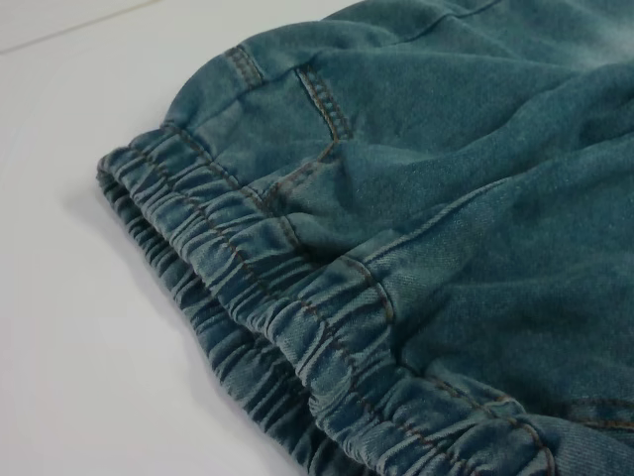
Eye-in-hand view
> does the gathered waistband at <297, 317> sit closer to the lens than the point at <56, 293> does
Reply YES or NO.
YES
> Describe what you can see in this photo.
A blue denim garment with an elasticated waist lies on a plain white surface. Its waist opening faces the lower left, and the rest of the fabric runs out of view to the right. A thin line crosses the white surface near the top left corner.
> Quick one: depth of the point at <153, 223>? In m, please. Reply in plain English.
In camera coordinates, the point at <153, 223> has a depth of 0.254m.
> In the actual world, the point at <342, 239> is how far from the gathered waistband at <297, 317>? In m, please. Reply in plain English.
The real-world distance between the point at <342, 239> and the gathered waistband at <297, 317> is approximately 0.047m.
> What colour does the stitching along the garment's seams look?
Brownish
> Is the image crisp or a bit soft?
It is a bit soft and slightly grainy, though the folds and seams can still be made out.
